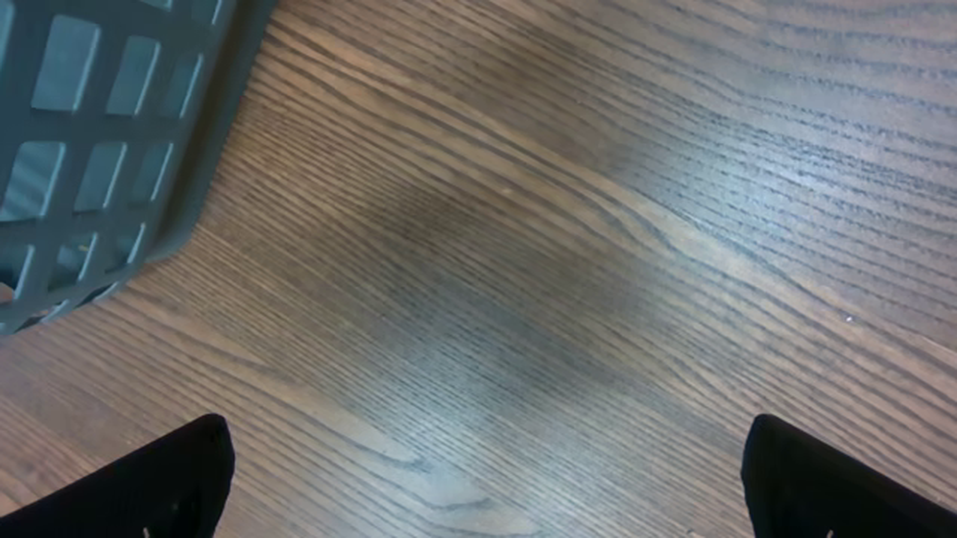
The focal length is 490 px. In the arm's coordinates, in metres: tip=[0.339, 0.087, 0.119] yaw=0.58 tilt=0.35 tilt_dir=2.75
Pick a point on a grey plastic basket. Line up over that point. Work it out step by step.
Grey plastic basket: at (124, 69)
Where the gripper would land: (536, 298)
Error right in the image ≈ -0.134 m
Error up in the image ≈ 0.087 m
Image right, in the arm's axes = (cos(yaw), sin(yaw)) = (cos(0.58), sin(0.58)) = (0.836, 0.548)
Image up, in the arm's axes = (-sin(yaw), cos(yaw)) = (-0.548, 0.836)
Move = error right × image right + error up × image up = -0.134 × (0.836, 0.548) + 0.087 × (-0.548, 0.836) = (-0.160, -0.001) m
New position = tip + move = (0.339, 0.087) + (-0.160, -0.001) = (0.179, 0.086) m
Distance to move = √((-0.160)² + (-0.001)²) = 0.160 m
Already lined up (within 0.02 m)? 0.160 ≥ 0.02, so no
